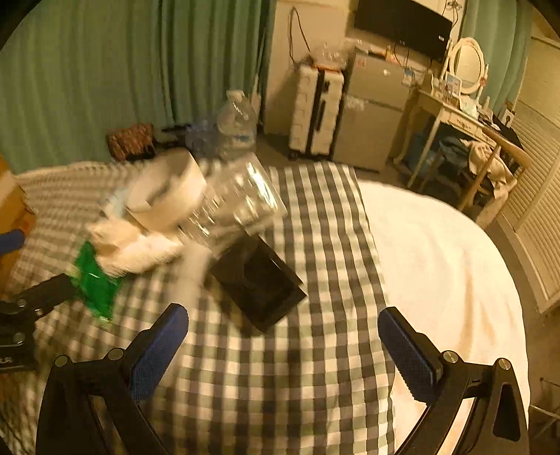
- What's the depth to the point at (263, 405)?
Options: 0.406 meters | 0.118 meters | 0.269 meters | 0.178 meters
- 0.118 meters
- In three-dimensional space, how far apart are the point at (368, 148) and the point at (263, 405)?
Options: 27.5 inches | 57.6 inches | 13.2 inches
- 57.6 inches
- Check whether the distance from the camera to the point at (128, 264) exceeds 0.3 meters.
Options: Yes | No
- No
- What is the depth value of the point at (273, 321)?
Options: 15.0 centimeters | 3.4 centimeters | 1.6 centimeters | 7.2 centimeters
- 15.0 centimeters
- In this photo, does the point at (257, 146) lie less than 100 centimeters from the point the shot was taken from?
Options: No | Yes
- No
